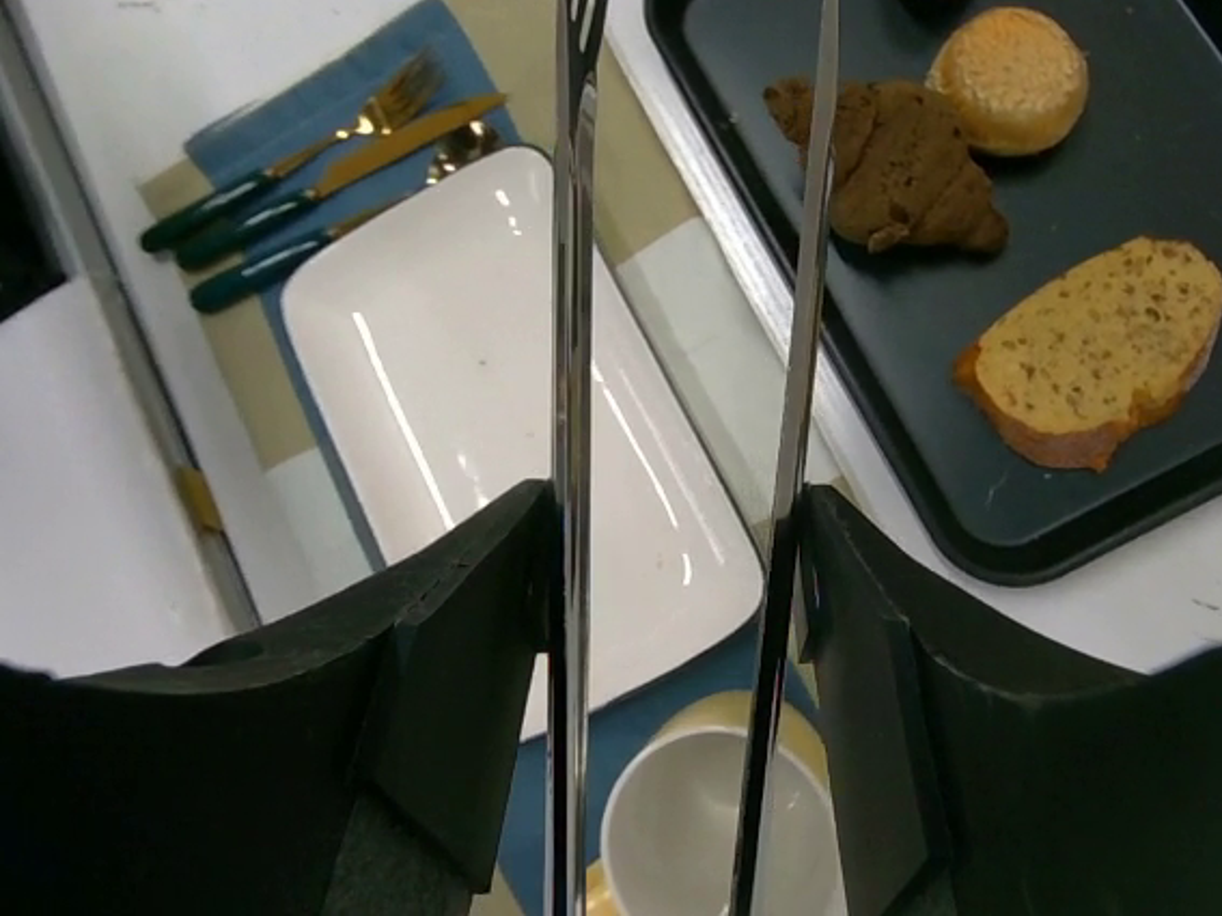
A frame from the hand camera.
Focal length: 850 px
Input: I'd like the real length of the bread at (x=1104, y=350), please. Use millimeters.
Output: 112 mm.
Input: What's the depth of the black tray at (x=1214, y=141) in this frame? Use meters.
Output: 0.379 m.
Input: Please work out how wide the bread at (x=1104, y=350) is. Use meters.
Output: 0.075 m.
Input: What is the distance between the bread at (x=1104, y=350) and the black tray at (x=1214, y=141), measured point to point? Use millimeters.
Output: 117 mm.
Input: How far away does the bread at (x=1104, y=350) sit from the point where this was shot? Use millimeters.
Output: 354 mm.
